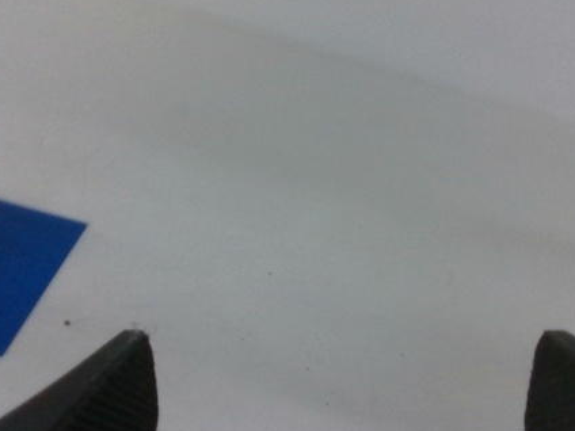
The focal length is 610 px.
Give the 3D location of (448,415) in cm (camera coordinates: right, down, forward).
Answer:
(9.1, 11.3, 34.4)

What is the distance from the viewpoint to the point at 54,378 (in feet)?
1.05

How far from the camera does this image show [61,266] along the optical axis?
370mm

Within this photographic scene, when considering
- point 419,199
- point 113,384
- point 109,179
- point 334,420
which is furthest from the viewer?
point 419,199

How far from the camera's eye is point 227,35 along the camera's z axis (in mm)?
591

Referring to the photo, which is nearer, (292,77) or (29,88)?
(29,88)

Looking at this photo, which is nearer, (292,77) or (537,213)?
(537,213)

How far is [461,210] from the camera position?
0.47 meters

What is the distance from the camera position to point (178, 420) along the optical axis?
316 mm

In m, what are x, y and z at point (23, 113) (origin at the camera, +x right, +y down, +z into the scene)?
(-0.197, -0.077, 0.465)

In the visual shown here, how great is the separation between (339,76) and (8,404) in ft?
1.31

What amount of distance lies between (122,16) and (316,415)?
42.3cm

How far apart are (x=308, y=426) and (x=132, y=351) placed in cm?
24.1

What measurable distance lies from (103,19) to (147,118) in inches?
5.85

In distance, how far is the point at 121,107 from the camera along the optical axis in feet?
1.61

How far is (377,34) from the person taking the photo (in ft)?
1.88

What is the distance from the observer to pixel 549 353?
108mm
